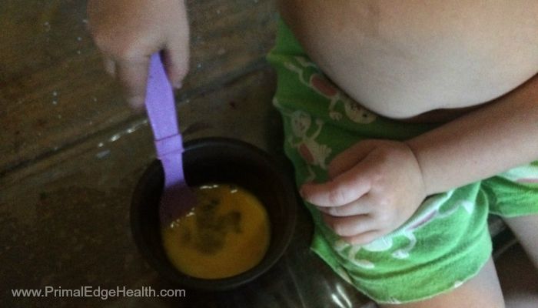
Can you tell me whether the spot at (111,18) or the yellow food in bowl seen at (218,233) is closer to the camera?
The spot at (111,18)
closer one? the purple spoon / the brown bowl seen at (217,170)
The purple spoon
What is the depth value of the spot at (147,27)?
50.7cm
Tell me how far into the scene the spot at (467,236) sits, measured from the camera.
63.7cm
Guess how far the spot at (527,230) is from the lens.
66.3cm
